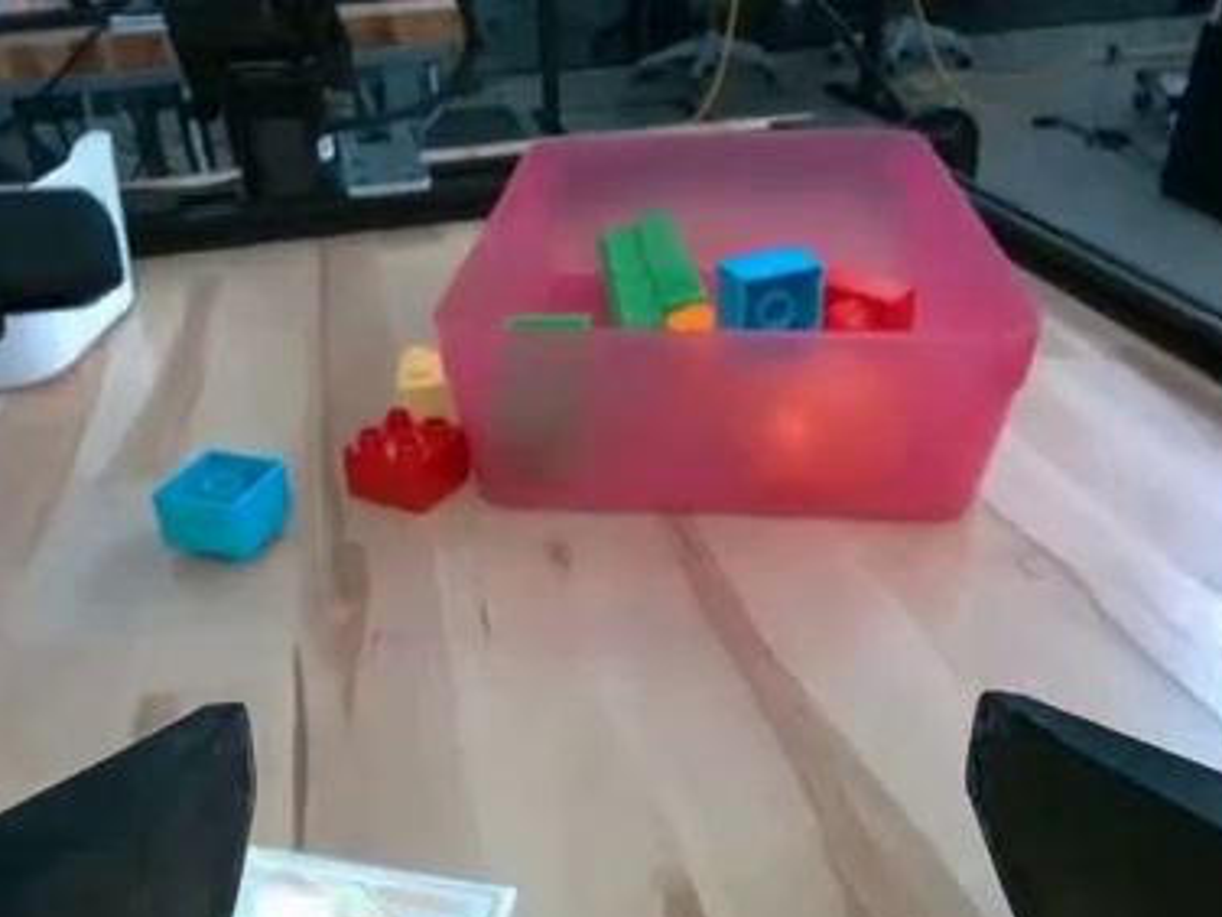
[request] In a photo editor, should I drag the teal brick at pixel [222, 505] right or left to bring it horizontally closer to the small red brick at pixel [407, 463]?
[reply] right
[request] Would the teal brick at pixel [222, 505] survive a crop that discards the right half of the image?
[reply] yes
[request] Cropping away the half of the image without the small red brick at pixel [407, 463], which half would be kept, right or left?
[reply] left
